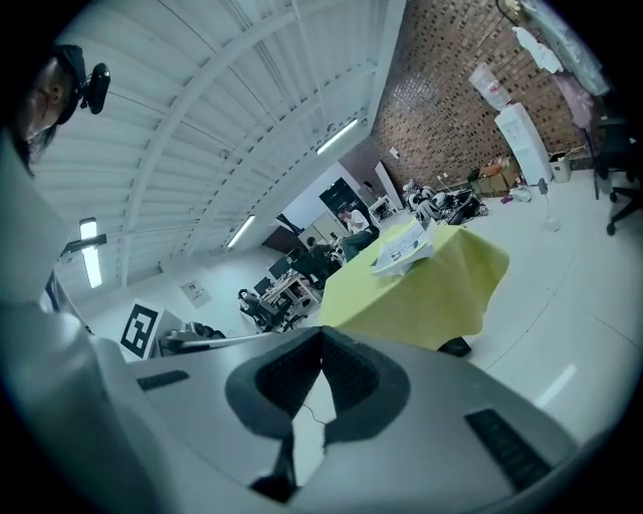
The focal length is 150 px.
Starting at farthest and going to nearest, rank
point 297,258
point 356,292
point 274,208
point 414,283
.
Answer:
point 274,208 → point 297,258 → point 356,292 → point 414,283

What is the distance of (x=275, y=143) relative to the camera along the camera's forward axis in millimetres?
2285

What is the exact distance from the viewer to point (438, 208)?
6.880 feet

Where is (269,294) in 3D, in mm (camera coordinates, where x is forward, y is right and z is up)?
(3456, -1188, -939)

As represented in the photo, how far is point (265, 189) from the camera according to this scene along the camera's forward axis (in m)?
3.689

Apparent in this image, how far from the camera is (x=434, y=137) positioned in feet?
6.348

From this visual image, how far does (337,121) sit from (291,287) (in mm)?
4485

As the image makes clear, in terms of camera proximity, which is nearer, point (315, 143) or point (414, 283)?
point (414, 283)

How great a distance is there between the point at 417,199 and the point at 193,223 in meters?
5.034

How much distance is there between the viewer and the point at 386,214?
16.264 ft

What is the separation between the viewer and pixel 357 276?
72.1cm

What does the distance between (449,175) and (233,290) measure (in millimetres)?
5638

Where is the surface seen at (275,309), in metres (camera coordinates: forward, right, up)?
(2.695, -0.822, -1.020)

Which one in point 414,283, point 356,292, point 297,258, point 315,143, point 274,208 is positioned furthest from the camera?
point 274,208

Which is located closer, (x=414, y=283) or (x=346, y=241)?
(x=414, y=283)

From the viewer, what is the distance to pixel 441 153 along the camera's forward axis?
6.777ft

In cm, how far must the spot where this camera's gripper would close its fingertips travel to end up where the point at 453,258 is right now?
52.4

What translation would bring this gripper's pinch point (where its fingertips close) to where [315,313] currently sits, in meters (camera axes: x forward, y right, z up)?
(2.616, -0.065, -1.037)

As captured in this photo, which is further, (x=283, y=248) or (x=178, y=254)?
(x=283, y=248)

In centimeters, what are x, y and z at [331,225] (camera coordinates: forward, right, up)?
(508.8, 37.8, 101.0)

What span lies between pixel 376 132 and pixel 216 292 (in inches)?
231.65

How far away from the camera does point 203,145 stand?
1.468 metres

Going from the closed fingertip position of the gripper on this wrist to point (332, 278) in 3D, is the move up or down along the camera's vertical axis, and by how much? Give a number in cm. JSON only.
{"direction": "down", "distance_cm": 10.6}

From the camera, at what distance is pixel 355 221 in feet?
9.008

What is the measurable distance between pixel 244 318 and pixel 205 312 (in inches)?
38.05

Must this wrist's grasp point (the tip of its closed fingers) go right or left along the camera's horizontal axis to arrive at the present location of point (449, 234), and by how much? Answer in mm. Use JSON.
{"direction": "right", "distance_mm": 420}

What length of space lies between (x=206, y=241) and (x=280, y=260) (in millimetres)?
2092
